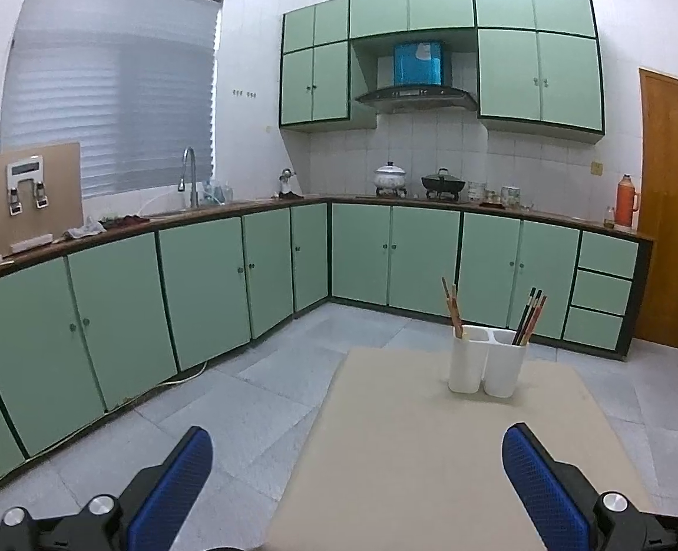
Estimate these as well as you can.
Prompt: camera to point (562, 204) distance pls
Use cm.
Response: approximately 217.3 centimeters

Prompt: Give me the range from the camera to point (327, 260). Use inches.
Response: approximately 103.1 inches

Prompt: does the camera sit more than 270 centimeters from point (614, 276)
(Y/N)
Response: N

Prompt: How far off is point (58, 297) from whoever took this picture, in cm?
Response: approximately 104.0 centimeters

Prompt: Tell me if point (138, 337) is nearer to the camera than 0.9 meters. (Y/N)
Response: N

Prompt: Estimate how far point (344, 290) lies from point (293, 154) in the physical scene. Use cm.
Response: approximately 126.5 centimeters

